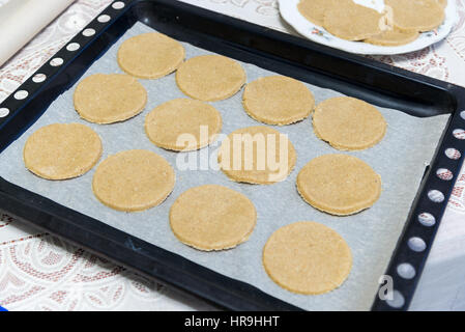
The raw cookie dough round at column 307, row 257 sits 790 mm from the camera.
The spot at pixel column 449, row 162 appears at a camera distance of 834 mm.
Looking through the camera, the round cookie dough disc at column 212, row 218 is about 825 mm away.
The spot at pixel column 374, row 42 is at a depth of 1012 mm.
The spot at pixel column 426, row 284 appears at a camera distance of 795 mm.
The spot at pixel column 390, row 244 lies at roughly 802 mm from the camera.
